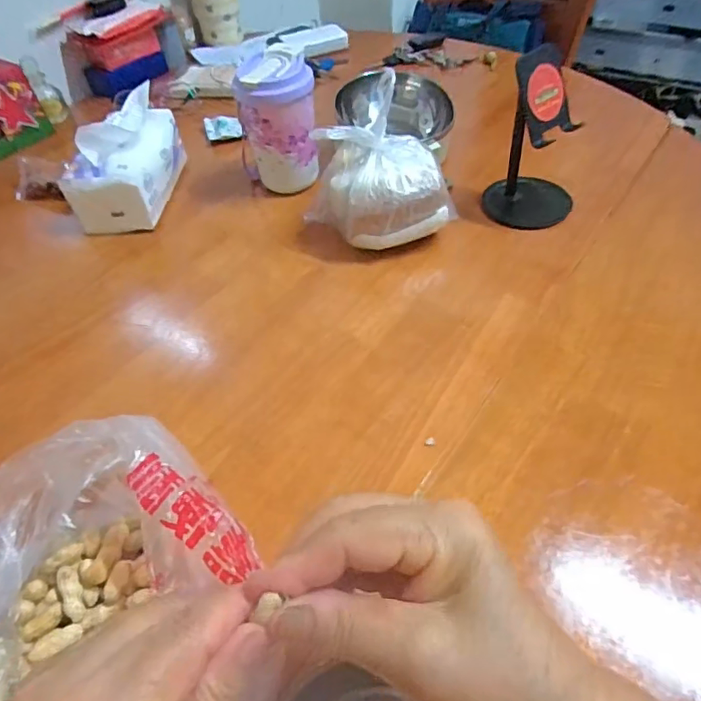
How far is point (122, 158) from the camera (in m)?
0.59
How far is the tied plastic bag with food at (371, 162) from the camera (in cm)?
53.1
